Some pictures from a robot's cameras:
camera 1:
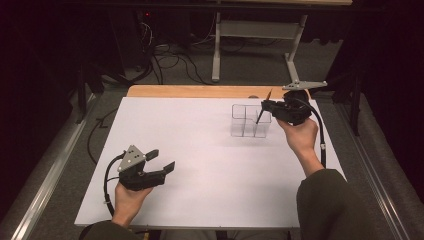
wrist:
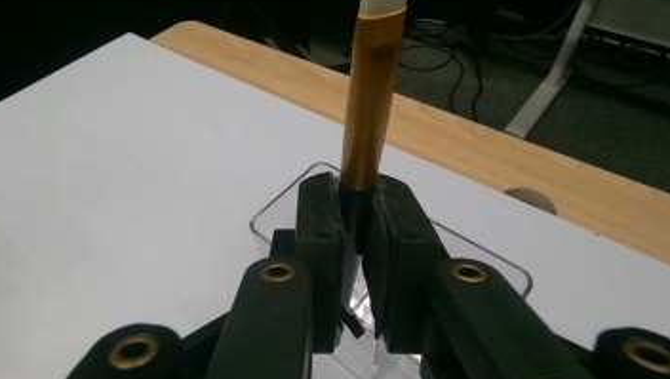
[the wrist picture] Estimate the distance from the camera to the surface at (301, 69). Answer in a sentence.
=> The camera is separated from the surface at (301, 69) by 0.526 m.
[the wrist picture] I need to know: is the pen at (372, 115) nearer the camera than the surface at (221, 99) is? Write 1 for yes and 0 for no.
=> 1
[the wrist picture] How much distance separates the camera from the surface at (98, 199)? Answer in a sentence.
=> The camera's distance to the surface at (98, 199) comes out to 0.365 m.
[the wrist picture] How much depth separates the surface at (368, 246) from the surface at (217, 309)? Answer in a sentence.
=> The range offset of the surface at (217, 309) beyond the surface at (368, 246) is 0.194 m.
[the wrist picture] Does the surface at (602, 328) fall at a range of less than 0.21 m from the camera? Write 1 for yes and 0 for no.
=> 0
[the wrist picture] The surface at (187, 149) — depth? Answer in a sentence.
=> The surface at (187, 149) is at a depth of 0.405 m.
